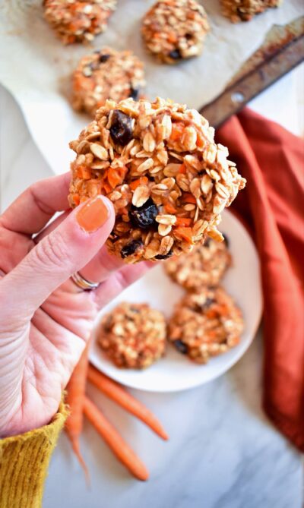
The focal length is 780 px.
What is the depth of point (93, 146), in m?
0.32
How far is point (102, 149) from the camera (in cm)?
32.0
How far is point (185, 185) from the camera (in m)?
0.32
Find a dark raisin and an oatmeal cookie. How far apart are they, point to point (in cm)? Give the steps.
Dark raisin: at (121, 127), depth: about 31.9 cm
Oatmeal cookie: at (154, 177), depth: about 32.3 cm
Gap in the image plane: about 2.4 cm
Depth gap = 32.3 - 31.9 = 0.4 cm
Distance = sqrt(gap in the image plane^2 + depth gap^2) = sqrt(2.4^2 + 0.4^2) = 2.4 cm
